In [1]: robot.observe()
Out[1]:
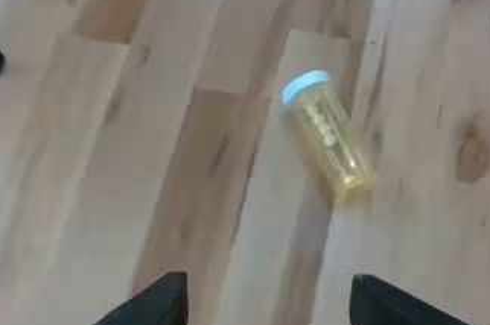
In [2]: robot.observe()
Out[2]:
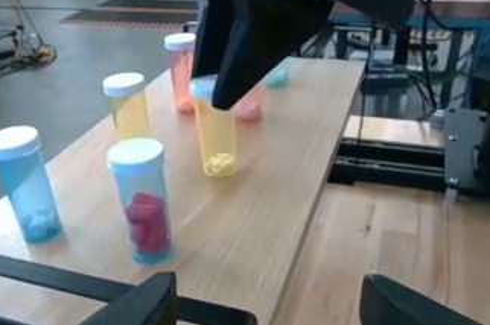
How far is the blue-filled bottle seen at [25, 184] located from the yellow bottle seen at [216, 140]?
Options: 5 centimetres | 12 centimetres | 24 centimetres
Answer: 12 centimetres
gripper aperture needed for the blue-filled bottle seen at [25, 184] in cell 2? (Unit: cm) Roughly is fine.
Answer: 2 centimetres
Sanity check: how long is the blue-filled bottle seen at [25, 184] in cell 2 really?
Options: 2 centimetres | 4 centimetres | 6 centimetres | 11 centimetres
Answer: 6 centimetres
